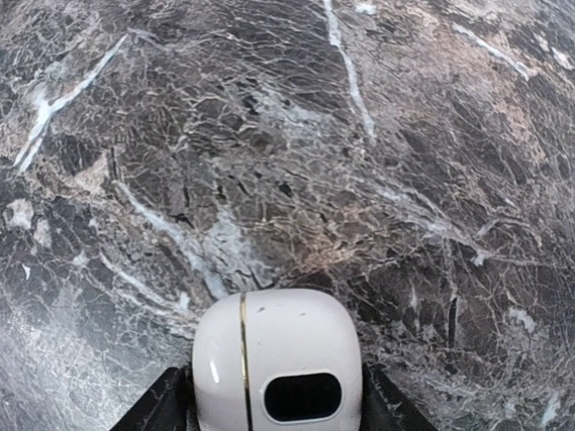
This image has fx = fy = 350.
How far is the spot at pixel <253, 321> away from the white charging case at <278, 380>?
Just about 1.6 cm.
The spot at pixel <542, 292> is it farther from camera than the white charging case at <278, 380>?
Yep.
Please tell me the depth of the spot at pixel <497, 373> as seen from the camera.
It's roughly 10.0 cm from the lens.
